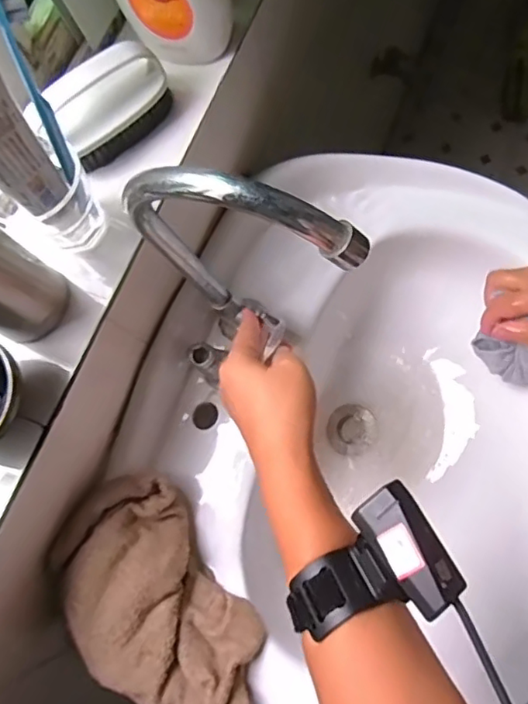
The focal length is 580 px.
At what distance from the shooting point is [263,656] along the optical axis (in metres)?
0.527

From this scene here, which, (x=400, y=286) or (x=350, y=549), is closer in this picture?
(x=350, y=549)

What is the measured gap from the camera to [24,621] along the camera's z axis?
594 mm

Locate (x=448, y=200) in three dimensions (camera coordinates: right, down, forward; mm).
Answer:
(195, -160, 577)

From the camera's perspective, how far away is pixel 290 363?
40.2cm

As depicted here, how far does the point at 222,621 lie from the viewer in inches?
20.32

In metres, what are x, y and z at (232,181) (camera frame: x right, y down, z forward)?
(-0.015, -0.088, 0.292)

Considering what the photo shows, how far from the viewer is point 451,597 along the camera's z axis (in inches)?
12.43

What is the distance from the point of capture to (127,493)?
522 millimetres

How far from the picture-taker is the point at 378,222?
0.602 m

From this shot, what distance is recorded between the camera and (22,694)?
1.275 m

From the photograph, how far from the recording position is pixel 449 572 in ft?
1.055

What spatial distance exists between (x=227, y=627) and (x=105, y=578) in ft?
0.363

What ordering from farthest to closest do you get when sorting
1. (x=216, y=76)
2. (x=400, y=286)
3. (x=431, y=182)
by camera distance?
1. (x=400, y=286)
2. (x=431, y=182)
3. (x=216, y=76)

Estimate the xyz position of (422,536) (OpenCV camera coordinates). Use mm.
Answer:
(91, 103, 328)

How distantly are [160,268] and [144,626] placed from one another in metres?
0.293

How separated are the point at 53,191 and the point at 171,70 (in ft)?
0.560

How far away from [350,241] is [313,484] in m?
0.154

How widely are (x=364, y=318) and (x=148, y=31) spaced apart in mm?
375

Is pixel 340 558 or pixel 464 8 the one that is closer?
pixel 340 558

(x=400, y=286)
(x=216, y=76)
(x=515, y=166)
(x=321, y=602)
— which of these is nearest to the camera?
(x=321, y=602)

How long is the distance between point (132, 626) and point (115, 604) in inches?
0.88

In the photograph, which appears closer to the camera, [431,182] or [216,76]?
[216,76]
